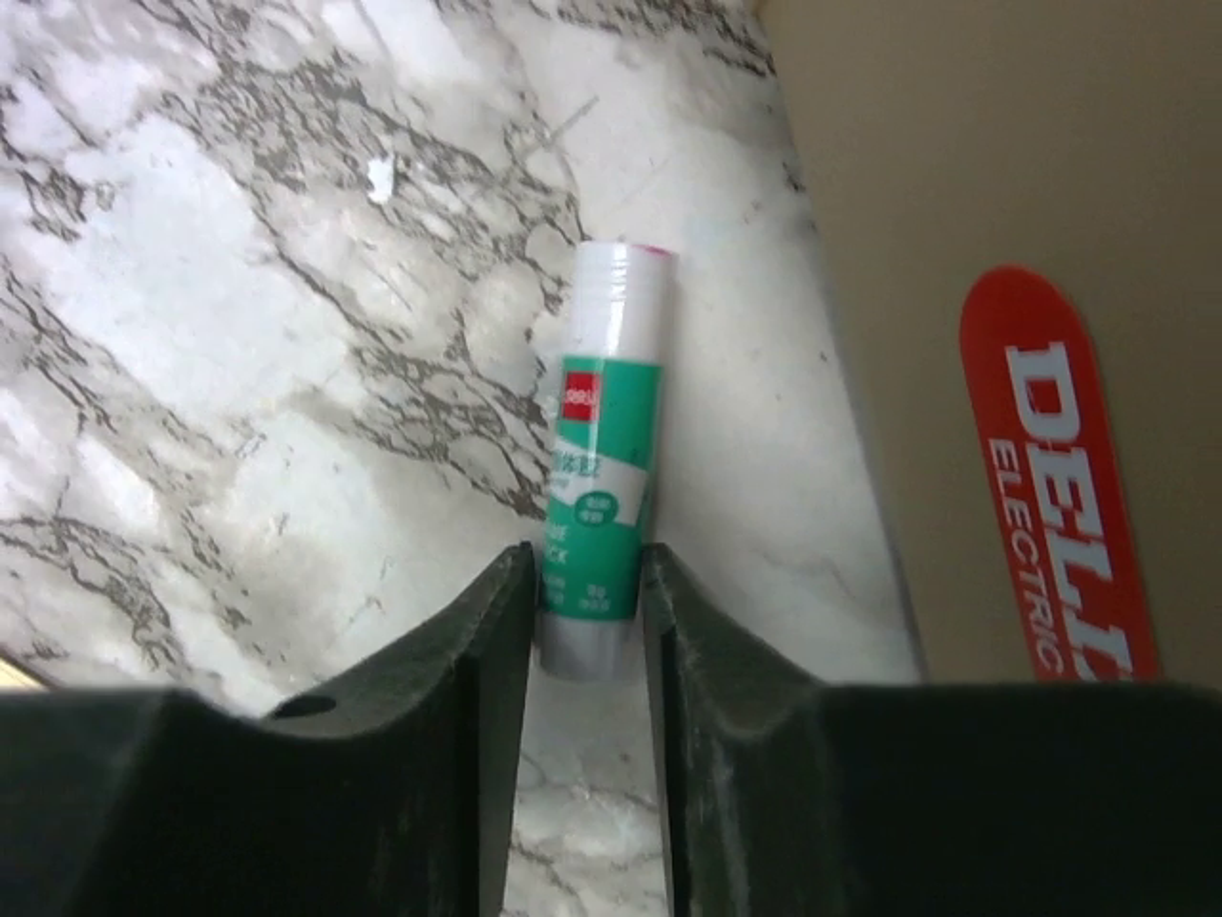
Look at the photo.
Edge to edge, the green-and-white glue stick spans 0.8 in.
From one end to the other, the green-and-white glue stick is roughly 3.3 in.
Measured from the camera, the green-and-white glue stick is 5.5 in away.
